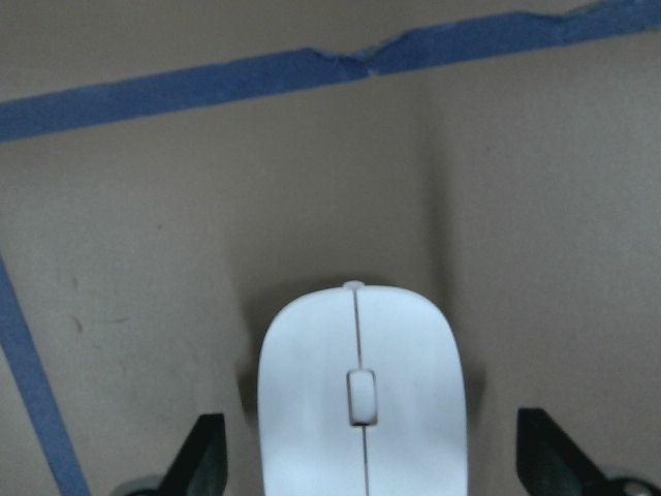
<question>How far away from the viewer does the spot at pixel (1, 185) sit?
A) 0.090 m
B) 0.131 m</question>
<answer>B</answer>
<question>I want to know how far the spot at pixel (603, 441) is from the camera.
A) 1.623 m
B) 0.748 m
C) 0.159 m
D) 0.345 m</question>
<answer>C</answer>
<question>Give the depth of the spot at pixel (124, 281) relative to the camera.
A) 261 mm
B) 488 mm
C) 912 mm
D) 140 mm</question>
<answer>D</answer>
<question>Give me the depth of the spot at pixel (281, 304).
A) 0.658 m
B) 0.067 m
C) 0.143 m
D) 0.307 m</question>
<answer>C</answer>
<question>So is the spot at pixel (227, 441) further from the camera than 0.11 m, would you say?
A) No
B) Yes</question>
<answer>B</answer>
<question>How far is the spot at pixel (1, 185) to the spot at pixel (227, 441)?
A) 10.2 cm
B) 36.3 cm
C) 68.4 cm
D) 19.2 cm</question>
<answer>A</answer>
